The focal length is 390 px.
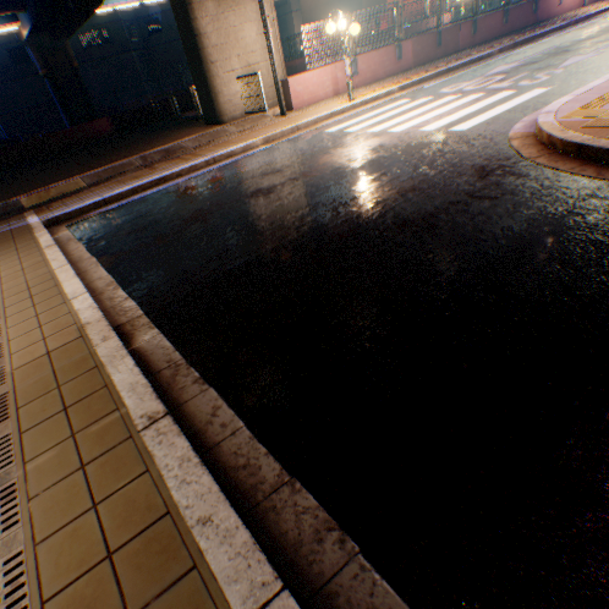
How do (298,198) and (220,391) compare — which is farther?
(298,198)

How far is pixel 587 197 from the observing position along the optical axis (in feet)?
15.1

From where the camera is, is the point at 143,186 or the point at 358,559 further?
the point at 143,186

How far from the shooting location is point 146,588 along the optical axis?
1681 mm

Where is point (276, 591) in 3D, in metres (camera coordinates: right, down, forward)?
(-0.12, 1.22, 1.61)

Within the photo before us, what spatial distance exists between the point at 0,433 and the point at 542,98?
10784 mm

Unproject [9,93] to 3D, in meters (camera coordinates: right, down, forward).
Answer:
(-31.76, -22.52, 39.88)

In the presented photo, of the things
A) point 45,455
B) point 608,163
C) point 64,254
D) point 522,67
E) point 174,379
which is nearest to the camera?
point 45,455

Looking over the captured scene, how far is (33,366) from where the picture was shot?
339 centimetres

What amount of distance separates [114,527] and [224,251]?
3.89 metres

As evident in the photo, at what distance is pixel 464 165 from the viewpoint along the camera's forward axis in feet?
20.6

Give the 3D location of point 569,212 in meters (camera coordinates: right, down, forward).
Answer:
(2.73, -0.95, 4.41)

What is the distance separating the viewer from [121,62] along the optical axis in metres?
45.8

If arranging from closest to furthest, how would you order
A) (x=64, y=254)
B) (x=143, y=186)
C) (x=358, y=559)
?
1. (x=358, y=559)
2. (x=64, y=254)
3. (x=143, y=186)

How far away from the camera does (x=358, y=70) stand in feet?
48.5

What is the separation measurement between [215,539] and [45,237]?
23.8ft

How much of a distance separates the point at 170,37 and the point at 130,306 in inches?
2233

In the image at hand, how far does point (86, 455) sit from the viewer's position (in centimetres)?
240

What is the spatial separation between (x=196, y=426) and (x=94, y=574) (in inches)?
42.1

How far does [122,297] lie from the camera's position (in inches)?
185

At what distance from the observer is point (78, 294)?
455cm

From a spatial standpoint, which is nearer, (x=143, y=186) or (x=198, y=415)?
(x=198, y=415)

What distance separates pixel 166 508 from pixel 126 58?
57.2 m
